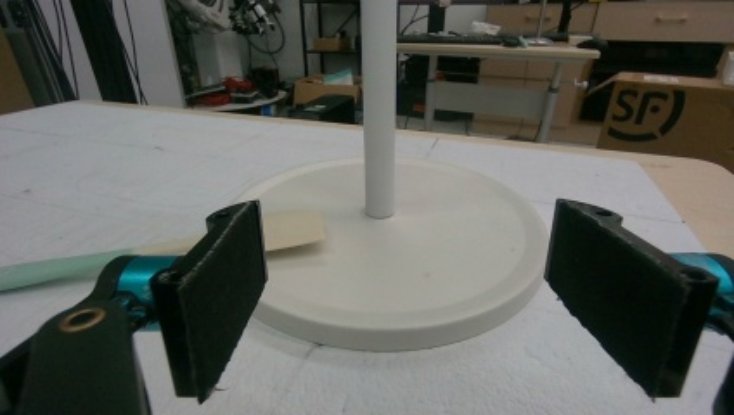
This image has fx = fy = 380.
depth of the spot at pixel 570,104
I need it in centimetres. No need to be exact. About 219 centimetres.
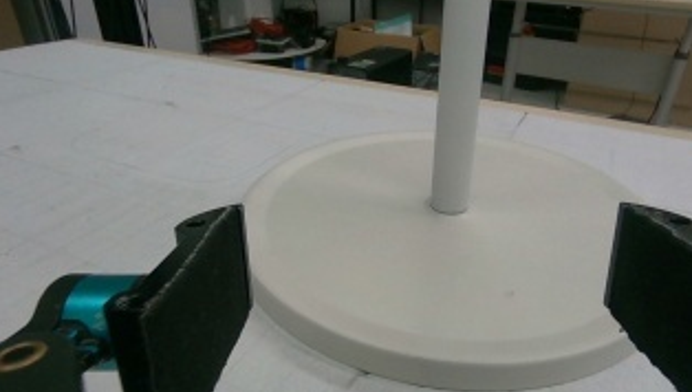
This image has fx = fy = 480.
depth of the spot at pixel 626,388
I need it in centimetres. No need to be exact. About 15 centimetres.
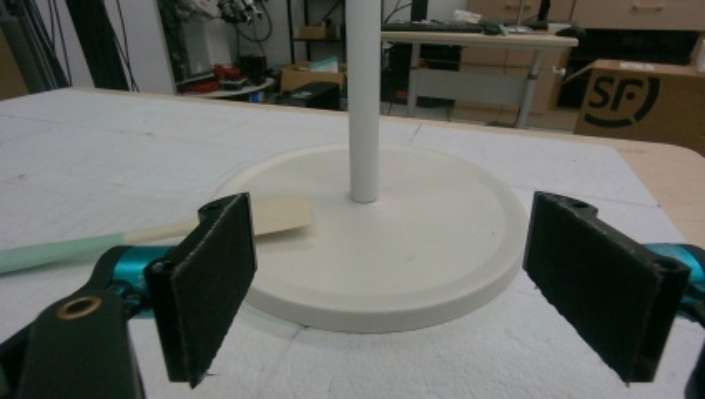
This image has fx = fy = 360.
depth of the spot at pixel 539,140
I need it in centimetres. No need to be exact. About 37 centimetres.
